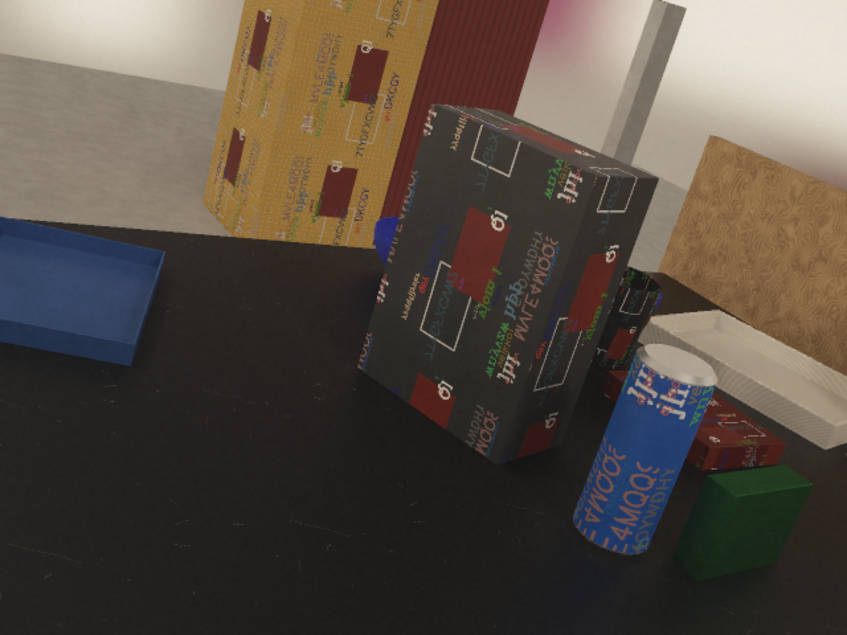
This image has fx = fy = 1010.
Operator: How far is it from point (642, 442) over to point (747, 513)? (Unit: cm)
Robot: About 9 cm
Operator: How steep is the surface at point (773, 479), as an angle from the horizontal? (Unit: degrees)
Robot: About 0°
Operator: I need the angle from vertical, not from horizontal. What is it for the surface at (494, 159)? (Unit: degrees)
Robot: About 0°
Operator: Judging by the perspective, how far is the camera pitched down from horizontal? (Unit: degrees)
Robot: About 20°
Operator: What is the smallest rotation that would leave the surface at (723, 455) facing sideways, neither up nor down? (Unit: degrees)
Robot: About 0°
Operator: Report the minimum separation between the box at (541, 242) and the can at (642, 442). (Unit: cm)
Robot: About 7 cm
